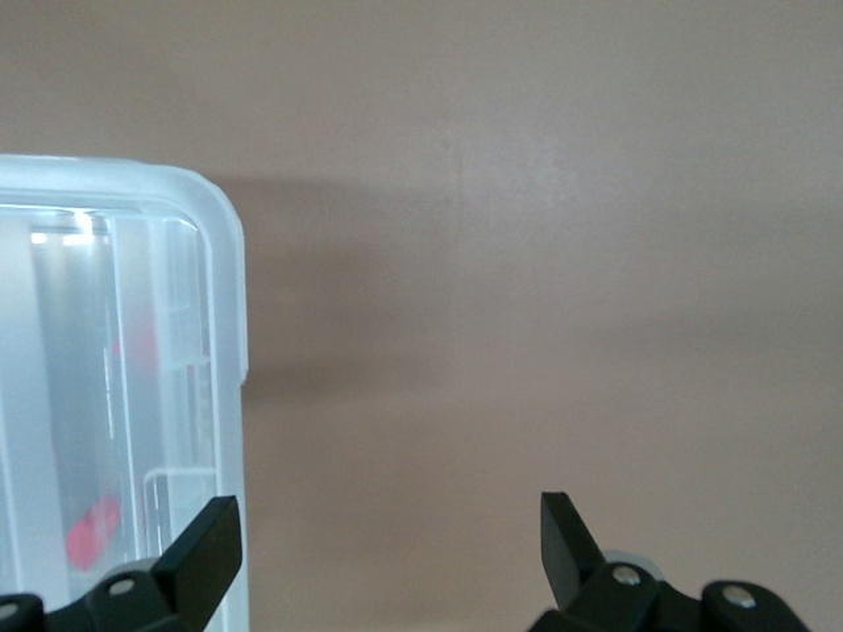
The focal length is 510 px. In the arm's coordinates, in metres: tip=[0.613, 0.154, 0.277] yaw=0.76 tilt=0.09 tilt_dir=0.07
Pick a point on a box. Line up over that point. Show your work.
Box: pixel (198, 224)
Where the gripper would land: (385, 332)
Error right in the picture ~ -0.090 m
Error up in the picture ~ 0.090 m
Picture right, in the arm's axes = (cos(yaw), sin(yaw)) = (cos(0.76), sin(0.76)) = (0.725, 0.689)
Picture up, in the arm's axes = (-sin(yaw), cos(yaw)) = (-0.689, 0.725)
Move = error right * picture right + error up * picture up = -0.090 * (0.725, 0.689) + 0.090 * (-0.689, 0.725) = (-0.127, 0.003) m
Target = tip + move = (0.613, 0.154) + (-0.127, 0.003) = (0.486, 0.157) m
Length of the move = sqrt((-0.127)**2 + 0.003**2) = 0.127 m
Lined up to begin with (within 0.02 m)? 0.127 >= 0.02, so no
